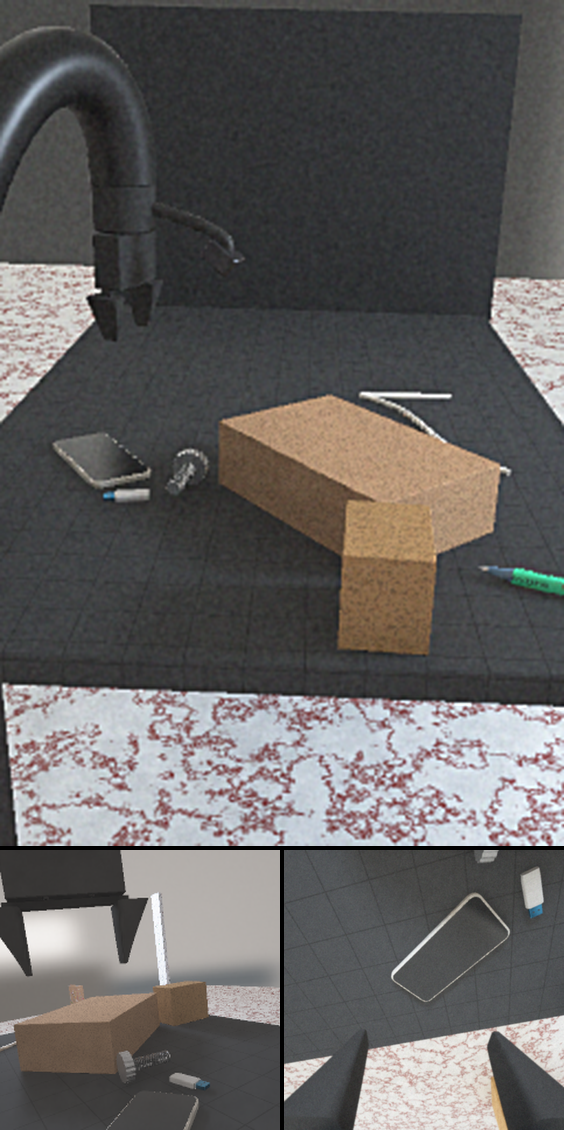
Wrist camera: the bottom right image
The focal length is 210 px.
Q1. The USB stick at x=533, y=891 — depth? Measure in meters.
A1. I'd estimate 0.211 m.

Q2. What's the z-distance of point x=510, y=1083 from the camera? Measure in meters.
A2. Looks like 0.099 m.

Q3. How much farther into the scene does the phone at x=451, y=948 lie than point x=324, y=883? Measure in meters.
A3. By about 0.042 m.

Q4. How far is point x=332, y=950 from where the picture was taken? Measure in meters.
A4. The depth is 0.248 m.

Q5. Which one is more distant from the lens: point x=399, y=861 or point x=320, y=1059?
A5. I'd go with point x=320, y=1059.

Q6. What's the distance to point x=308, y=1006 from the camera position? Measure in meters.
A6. The depth is 0.301 m.

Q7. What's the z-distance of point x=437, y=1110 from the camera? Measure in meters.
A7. Somewhere near 2.034 m.

